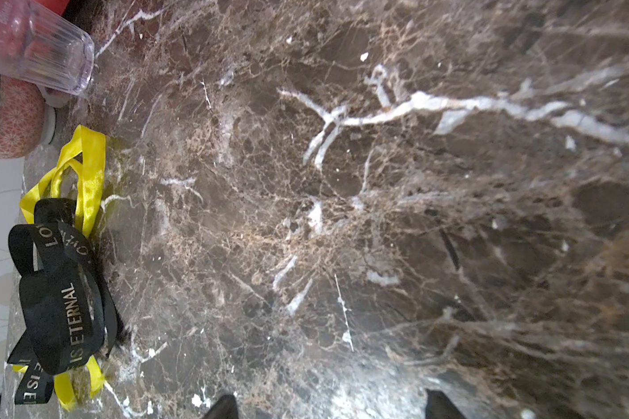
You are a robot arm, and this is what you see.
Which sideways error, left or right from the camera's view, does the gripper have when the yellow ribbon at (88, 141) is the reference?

right

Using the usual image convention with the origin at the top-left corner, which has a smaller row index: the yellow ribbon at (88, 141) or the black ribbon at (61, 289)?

the yellow ribbon

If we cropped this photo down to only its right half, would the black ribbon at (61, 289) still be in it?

no

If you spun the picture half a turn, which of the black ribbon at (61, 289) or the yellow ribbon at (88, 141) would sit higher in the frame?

the black ribbon

